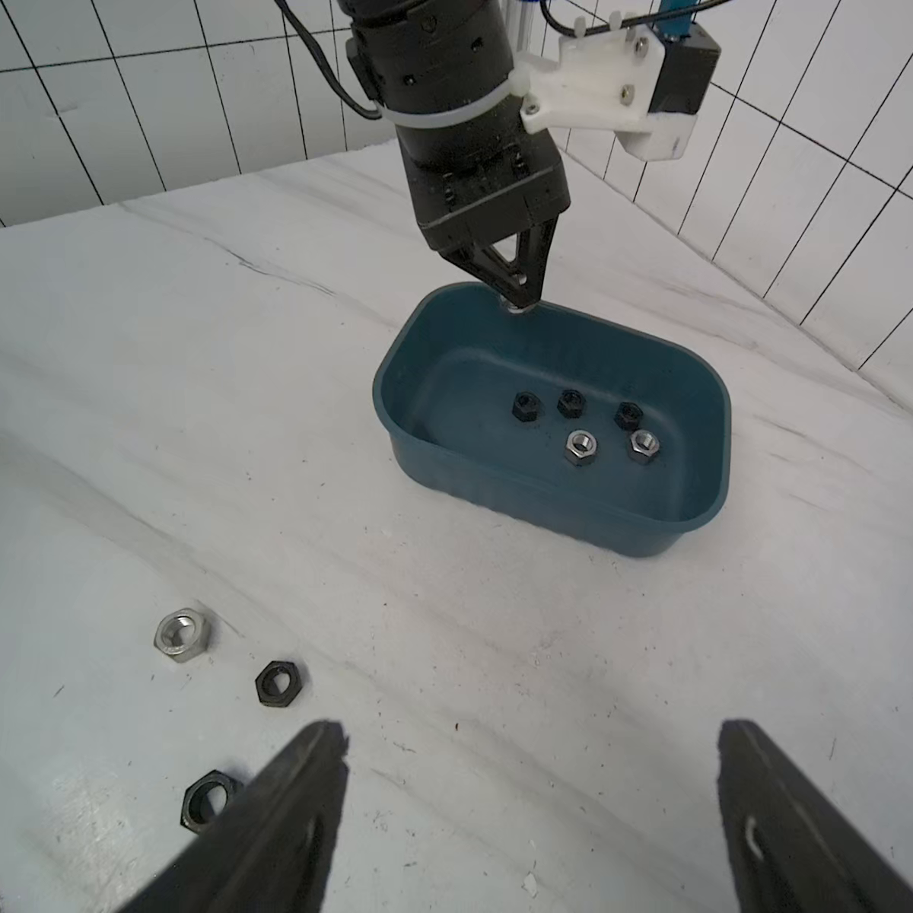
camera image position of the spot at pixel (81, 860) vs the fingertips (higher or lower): lower
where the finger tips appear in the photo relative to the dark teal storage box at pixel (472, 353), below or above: below
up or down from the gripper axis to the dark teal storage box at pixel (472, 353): down
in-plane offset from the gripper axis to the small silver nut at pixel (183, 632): left: 20.4 centimeters; down: 13.0 centimeters
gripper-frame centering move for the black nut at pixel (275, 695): left: 14.2 centimeters; down: 14.6 centimeters
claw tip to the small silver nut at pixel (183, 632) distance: 28.9 centimeters
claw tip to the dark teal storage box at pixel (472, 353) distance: 38.8 centimeters
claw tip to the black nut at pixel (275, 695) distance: 24.3 centimeters
